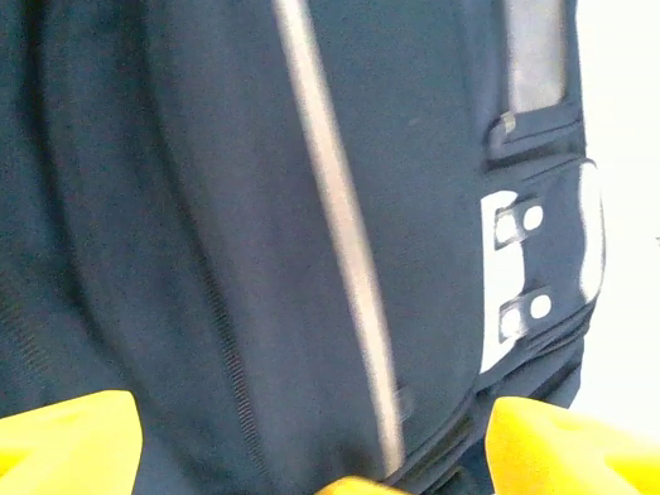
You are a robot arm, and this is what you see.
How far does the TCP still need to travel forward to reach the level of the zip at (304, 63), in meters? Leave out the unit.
0.120

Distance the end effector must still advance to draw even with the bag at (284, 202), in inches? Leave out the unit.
3.6

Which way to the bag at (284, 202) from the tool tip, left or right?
left

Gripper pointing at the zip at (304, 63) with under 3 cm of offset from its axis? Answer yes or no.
no

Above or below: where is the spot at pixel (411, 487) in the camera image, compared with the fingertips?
below

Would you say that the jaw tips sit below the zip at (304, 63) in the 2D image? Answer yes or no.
yes

